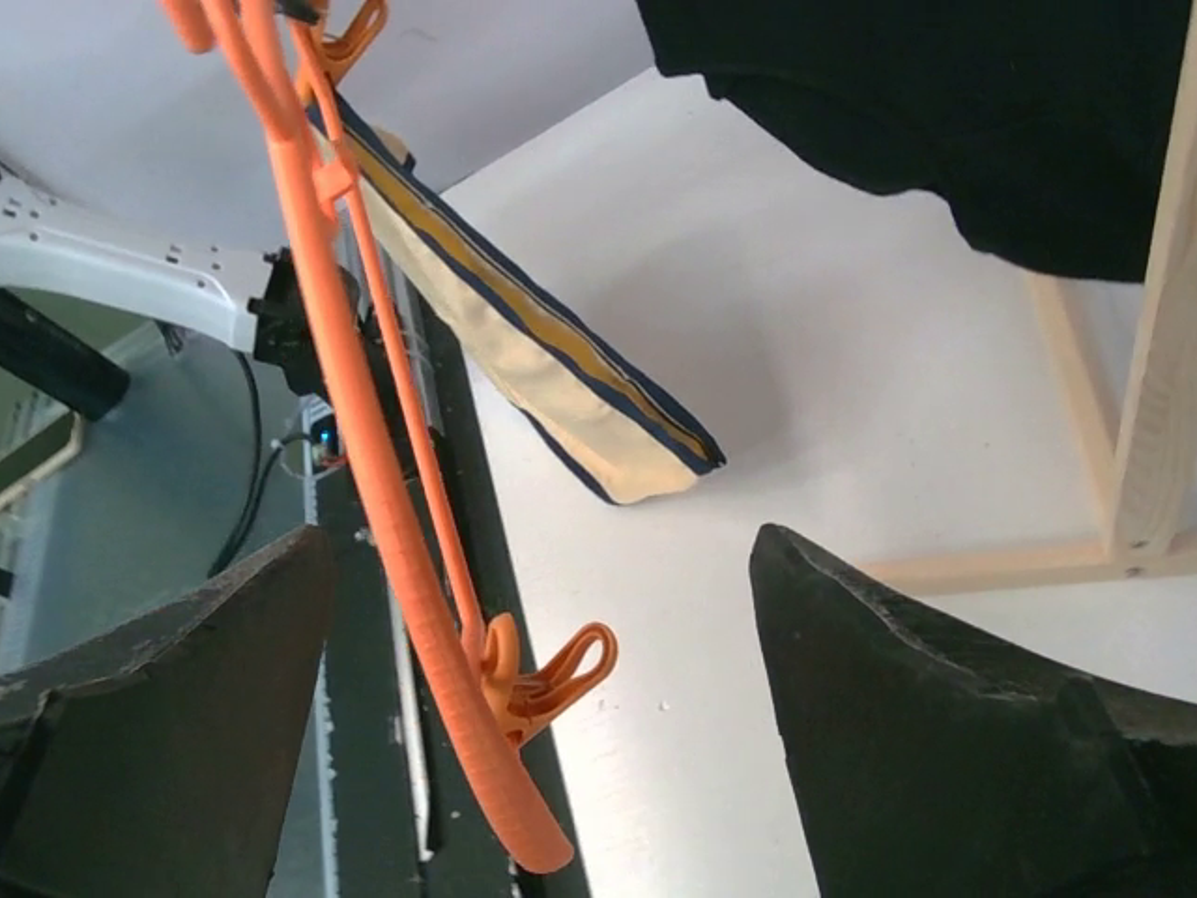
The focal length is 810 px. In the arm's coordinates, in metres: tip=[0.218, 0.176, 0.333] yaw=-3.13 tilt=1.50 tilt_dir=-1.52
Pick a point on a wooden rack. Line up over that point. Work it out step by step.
Wooden rack: pixel (1181, 281)
Spot straight below the gripper: (861, 816)
Gap right in the image ≈ 0.146 m
Gap up in the image ≈ 0.093 m
Image right, in the arm's axes = (cos(yaw), sin(yaw)) = (cos(-3.13), sin(-3.13)) = (-1.000, -0.012)
Image up, in the arm's axes = (-sin(yaw), cos(yaw)) = (0.012, -1.000)
Move = gap right × image right + gap up × image up = 0.146 × (-1.000, -0.012) + 0.093 × (0.012, -1.000) = (-0.145, -0.095) m
New position = tip + move = (0.218, 0.176) + (-0.145, -0.095) = (0.073, 0.081) m
Distance to move = √((-0.145)² + (-0.095)²) = 0.173 m
Lined up already (within 0.02 m)? 0.173 ≥ 0.02, so no
